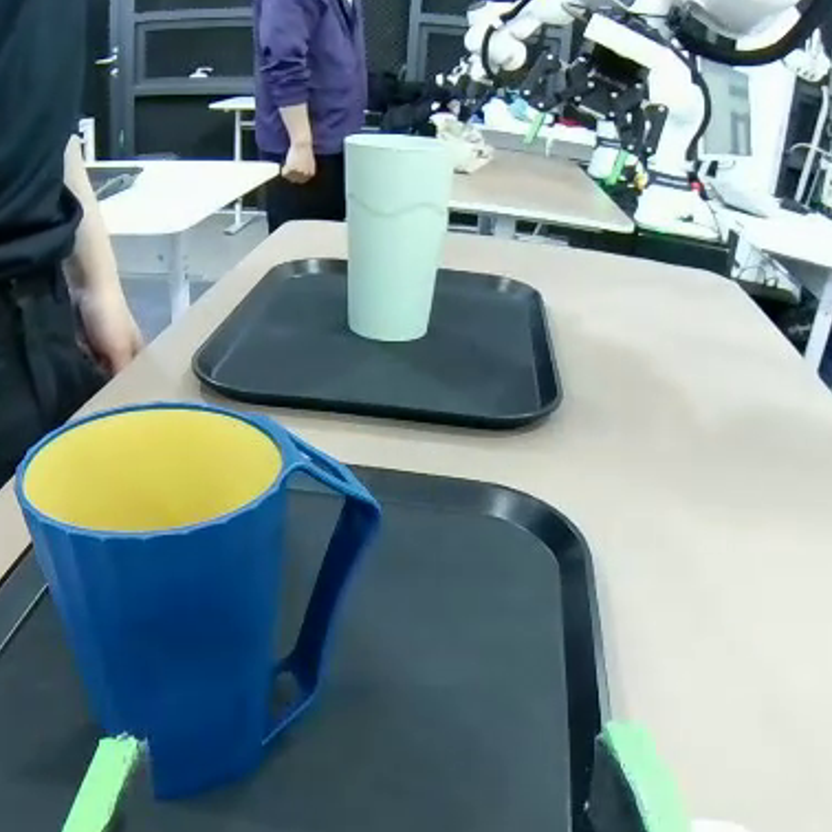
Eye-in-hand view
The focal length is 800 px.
Q1. For the mug near (157, 500), is its width over 20 cm?
a. Yes
b. No
A1. b

Q2. So how far is the black tray near (282, 351) from the tall pale mint-green handleless tumbler near (397, 174)?
a. 16.0 cm
b. 33.0 cm
A2. a

Q3. Estimate the camera's range to the black tray near (282, 351).
a. 27.9 cm
b. 59.7 cm
A3. b

Q4. Camera-to-mug near (157, 500) range?
a. 9.1 cm
b. 25.3 cm
c. 15.2 cm
d. 42.3 cm
A4. b

